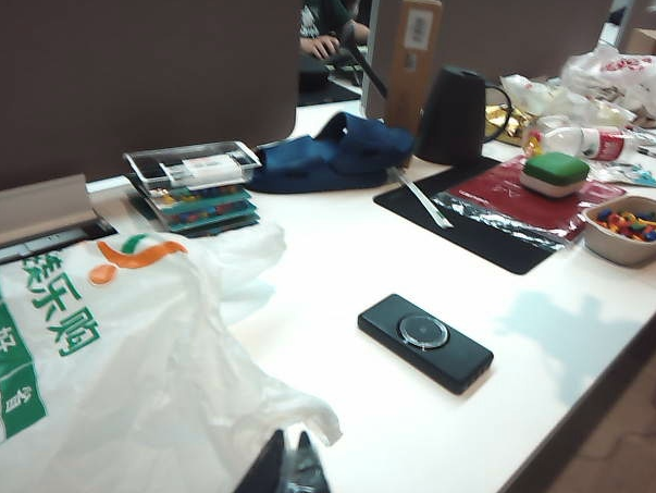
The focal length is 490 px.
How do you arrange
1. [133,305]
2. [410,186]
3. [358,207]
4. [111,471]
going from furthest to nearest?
[410,186] → [358,207] → [133,305] → [111,471]

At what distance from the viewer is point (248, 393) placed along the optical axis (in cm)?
27.8

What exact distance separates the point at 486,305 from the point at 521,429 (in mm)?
185

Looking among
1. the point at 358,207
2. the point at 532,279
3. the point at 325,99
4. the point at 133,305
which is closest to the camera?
the point at 133,305

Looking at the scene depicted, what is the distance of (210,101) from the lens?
0.84 metres

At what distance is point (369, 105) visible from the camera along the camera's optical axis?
111.1 centimetres

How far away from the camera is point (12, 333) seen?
31.0cm

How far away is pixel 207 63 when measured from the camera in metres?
0.80

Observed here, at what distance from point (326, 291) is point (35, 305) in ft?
1.15

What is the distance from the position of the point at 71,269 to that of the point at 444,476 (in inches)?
12.93

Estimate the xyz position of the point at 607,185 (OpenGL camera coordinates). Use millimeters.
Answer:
(537, 117, -945)

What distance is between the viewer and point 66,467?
0.868 feet

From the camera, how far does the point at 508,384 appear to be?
0.50m

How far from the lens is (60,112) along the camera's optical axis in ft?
2.27

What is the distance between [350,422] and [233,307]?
204 mm

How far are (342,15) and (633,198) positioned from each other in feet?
5.76

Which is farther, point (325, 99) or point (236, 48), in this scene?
point (325, 99)

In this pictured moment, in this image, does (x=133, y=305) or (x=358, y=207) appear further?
(x=358, y=207)

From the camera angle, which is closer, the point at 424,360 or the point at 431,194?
the point at 424,360

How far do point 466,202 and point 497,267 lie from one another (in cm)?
18.8

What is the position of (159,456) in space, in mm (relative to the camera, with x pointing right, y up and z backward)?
(-107, -133, -316)

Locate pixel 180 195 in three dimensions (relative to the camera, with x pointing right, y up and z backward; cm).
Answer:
(-20.7, 7.2, -69.9)

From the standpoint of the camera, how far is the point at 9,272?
1.098 ft
